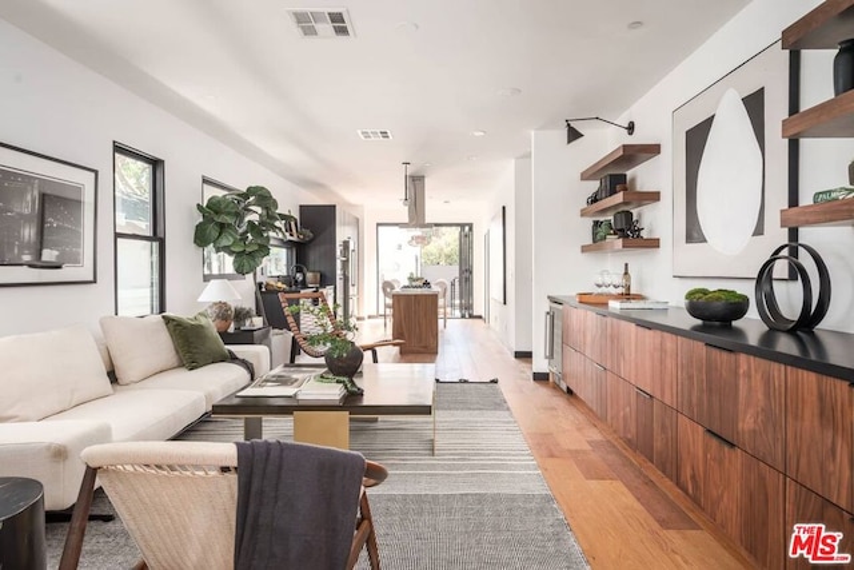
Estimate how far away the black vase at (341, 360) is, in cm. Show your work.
Opposite edges: (323, 357), (363, 357)
Real span ≈ 25.4 cm
Span in the image = 363 − 323 = 40 px
Focal length ≈ 520 px
Depth = focal length × real span / span in the image = 520 × 25.4 / 40 = 330.2 cm
